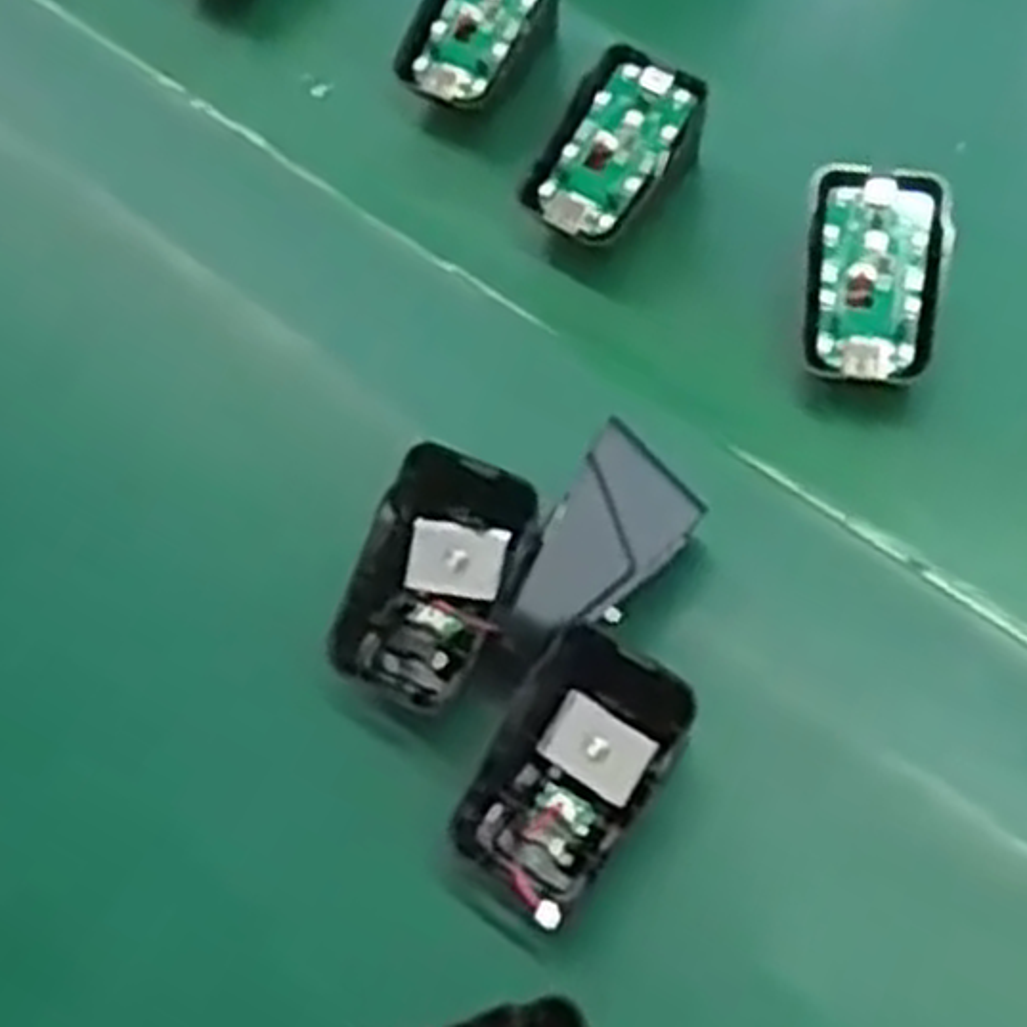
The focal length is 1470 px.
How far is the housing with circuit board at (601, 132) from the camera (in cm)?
51.0
